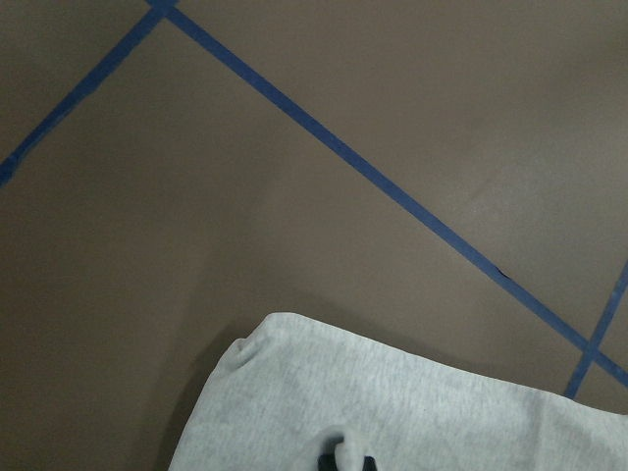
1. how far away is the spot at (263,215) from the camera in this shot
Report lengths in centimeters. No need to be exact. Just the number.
30
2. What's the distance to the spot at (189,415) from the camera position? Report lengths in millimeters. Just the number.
275
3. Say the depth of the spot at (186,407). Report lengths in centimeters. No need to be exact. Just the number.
27
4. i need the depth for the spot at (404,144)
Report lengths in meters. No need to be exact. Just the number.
0.33
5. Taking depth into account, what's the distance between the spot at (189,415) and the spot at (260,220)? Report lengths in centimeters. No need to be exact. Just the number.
13
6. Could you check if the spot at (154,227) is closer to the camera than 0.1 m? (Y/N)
N.
